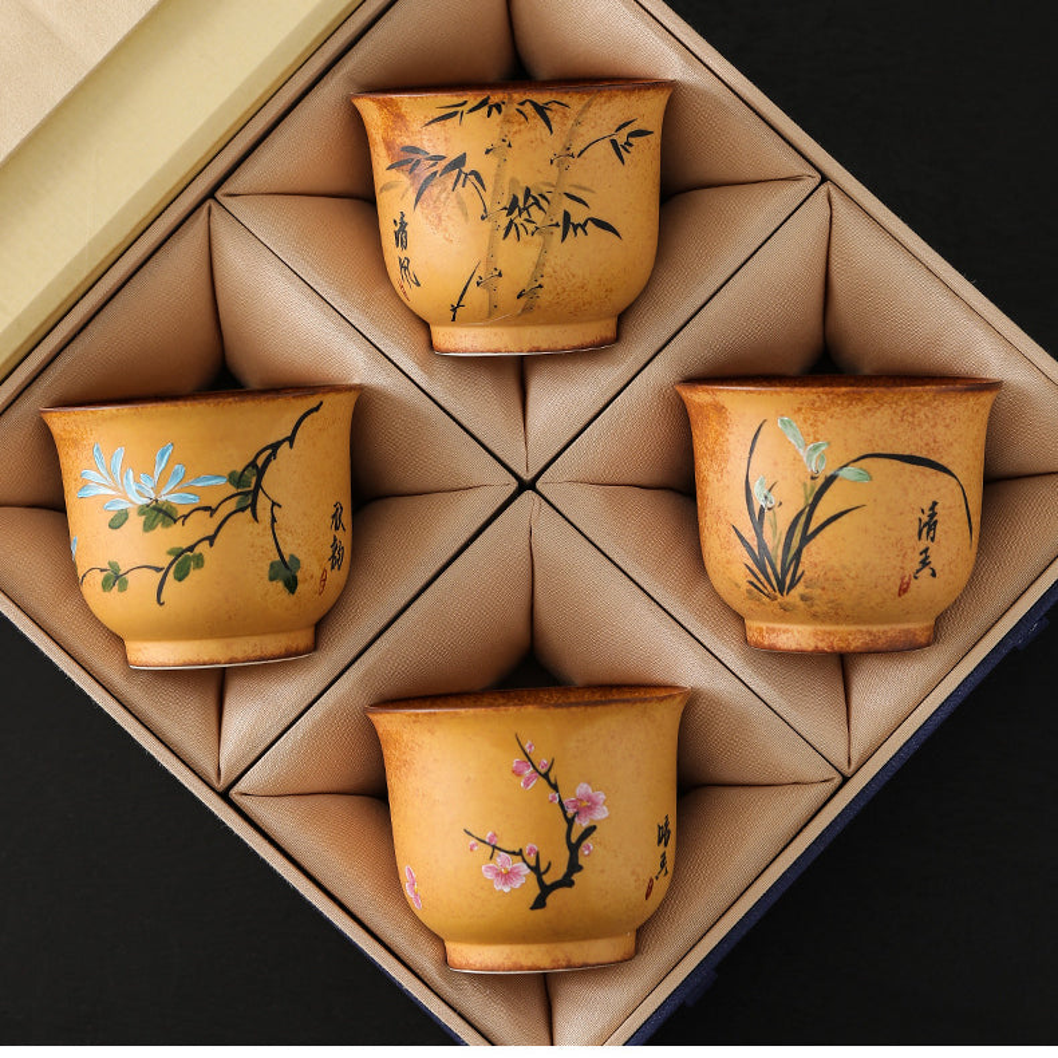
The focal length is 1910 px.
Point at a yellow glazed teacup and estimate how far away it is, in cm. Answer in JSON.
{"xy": [533, 818], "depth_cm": 42.7}
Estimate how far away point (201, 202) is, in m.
0.44
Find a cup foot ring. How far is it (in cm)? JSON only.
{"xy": [839, 638], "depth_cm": 43.5}
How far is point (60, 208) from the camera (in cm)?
42.5
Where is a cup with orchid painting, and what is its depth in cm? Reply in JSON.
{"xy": [840, 504], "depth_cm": 42.2}
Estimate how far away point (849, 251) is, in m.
0.45
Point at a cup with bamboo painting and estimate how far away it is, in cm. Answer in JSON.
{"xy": [518, 208], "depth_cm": 41.9}
